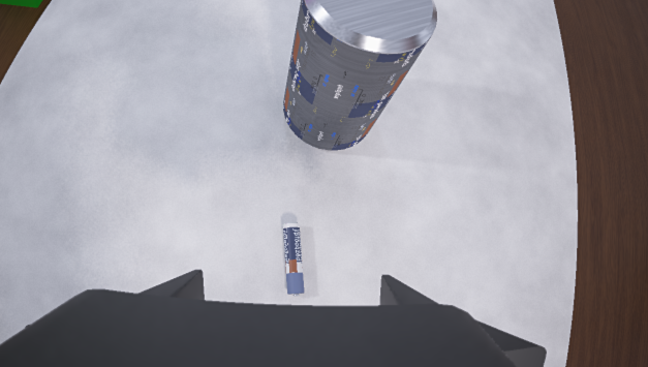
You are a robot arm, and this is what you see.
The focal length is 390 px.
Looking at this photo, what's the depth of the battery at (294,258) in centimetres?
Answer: 23.5
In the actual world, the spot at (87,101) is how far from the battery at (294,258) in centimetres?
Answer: 19.0
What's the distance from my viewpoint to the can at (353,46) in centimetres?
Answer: 15.9
